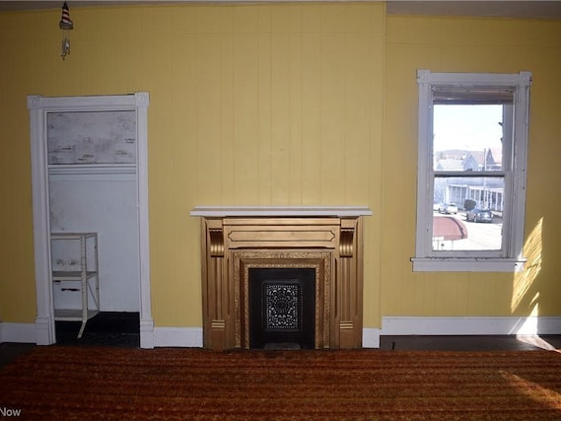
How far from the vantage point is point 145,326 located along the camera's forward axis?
124 inches

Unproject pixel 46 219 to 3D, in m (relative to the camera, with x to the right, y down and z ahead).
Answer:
(-1.89, 0.07, 3.18)

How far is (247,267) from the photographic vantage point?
9.86 ft

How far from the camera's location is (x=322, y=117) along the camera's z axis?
301cm

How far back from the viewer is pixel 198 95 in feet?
9.92

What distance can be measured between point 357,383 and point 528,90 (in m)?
2.77

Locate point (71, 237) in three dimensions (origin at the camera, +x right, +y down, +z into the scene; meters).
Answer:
(-1.86, 0.24, 3.49)

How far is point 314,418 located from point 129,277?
8.15ft

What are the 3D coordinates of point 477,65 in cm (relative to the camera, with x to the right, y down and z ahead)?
(166, -122, 326)

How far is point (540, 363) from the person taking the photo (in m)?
2.81

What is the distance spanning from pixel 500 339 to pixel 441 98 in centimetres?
211

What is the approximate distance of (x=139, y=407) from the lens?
2.32 meters

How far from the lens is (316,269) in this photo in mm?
2991

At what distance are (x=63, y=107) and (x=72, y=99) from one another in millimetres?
103

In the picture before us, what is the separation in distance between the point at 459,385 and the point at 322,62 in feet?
8.09

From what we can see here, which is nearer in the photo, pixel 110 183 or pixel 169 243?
pixel 169 243

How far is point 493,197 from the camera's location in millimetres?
3397

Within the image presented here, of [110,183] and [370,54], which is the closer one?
[370,54]

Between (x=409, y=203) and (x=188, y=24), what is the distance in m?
2.30

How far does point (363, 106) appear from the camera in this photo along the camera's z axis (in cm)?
298

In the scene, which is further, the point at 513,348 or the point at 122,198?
the point at 122,198
